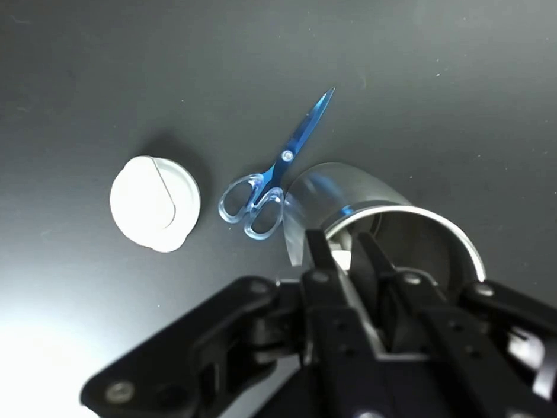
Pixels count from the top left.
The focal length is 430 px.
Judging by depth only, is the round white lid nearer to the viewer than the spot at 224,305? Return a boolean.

false

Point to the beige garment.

not in the image

